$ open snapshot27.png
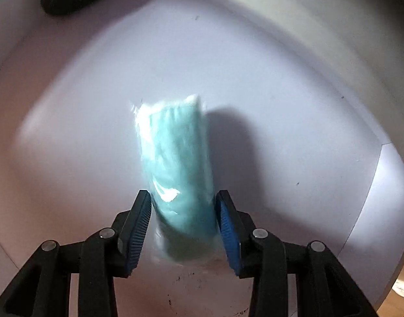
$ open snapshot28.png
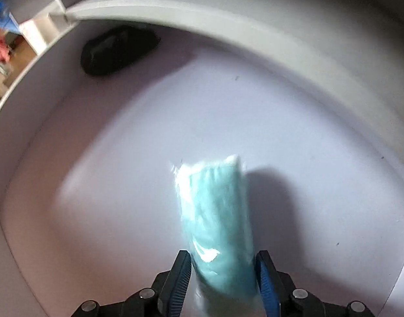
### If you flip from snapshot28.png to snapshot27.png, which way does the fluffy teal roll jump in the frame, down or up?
Up.

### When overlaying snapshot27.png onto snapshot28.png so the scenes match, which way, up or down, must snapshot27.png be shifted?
Down.

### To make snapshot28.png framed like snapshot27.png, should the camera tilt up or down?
Down.

